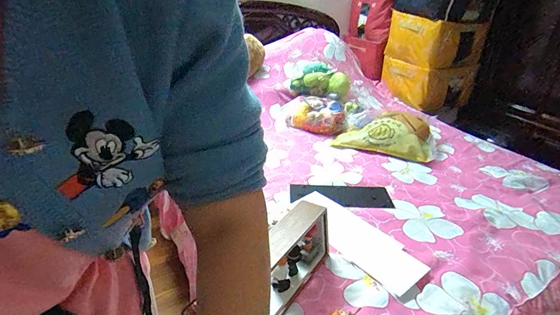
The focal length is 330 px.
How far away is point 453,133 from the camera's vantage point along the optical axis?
5.291 feet

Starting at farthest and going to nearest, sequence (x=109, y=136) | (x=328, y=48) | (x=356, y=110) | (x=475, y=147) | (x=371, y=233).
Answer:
1. (x=328, y=48)
2. (x=356, y=110)
3. (x=475, y=147)
4. (x=371, y=233)
5. (x=109, y=136)

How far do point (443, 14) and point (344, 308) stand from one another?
1.793m

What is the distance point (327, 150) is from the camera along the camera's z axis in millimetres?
1497

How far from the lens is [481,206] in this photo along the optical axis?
1105 millimetres

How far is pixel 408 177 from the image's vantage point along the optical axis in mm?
1295

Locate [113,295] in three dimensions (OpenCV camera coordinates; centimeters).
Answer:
(-19.8, 16.4, 38.7)

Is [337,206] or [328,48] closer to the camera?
[337,206]

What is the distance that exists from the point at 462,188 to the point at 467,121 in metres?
1.060

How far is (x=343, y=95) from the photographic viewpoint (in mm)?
1751

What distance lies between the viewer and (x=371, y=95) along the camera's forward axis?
81.03 inches

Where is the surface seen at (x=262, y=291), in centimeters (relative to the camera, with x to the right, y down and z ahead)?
(-1.7, 12.6, 30.7)

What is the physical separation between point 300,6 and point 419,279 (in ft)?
6.540

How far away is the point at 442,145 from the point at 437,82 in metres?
0.568

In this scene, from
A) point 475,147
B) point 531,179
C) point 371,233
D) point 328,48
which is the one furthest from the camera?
point 328,48

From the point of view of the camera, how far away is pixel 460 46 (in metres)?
1.815

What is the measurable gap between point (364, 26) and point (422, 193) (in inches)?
58.12

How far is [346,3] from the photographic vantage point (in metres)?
2.216

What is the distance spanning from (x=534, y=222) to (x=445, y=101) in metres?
1.041

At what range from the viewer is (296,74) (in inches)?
70.72

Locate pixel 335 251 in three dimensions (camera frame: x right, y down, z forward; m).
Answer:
(0.155, 0.265, 0.916)

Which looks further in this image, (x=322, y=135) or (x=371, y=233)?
(x=322, y=135)

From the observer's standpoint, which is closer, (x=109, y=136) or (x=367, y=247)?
(x=109, y=136)
